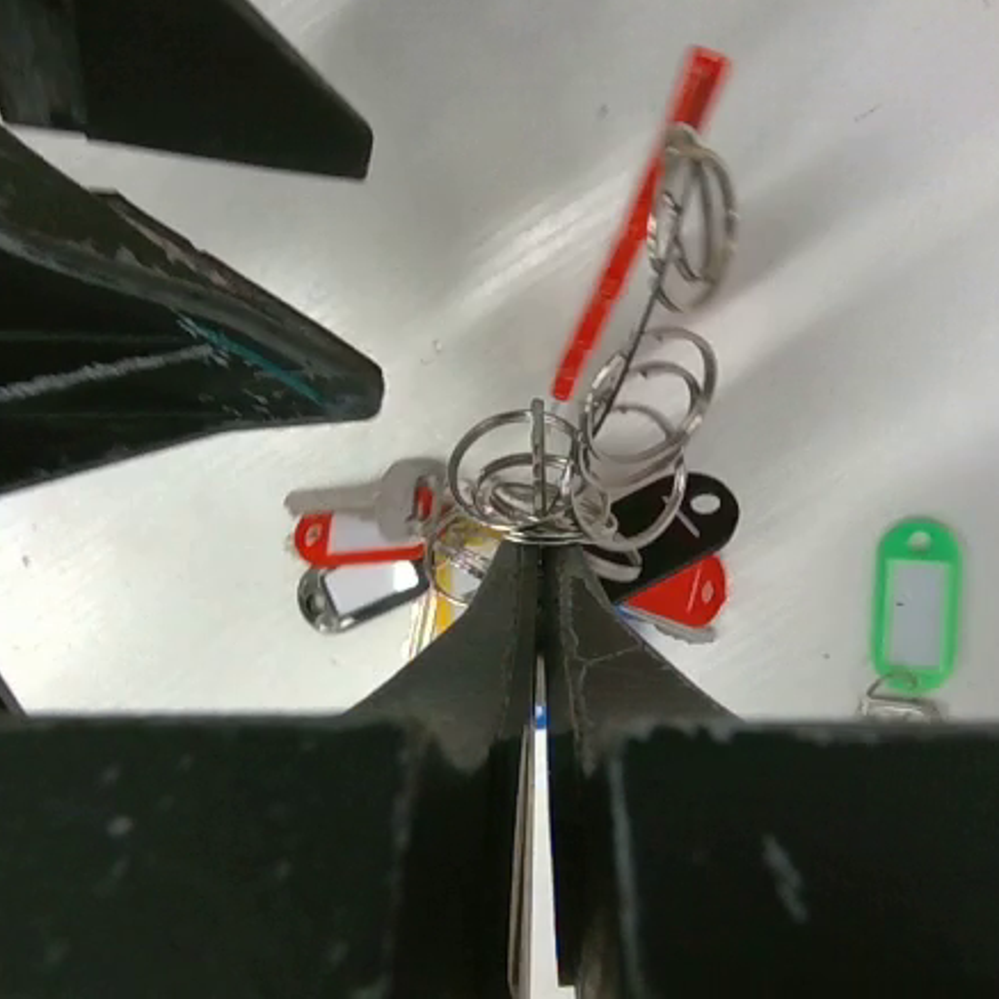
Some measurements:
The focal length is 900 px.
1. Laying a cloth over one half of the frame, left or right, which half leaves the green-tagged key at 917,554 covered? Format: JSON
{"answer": "right"}
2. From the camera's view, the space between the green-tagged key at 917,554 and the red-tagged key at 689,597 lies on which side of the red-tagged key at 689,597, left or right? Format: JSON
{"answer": "right"}
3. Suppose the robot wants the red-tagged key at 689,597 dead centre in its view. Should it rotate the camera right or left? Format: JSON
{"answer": "right"}
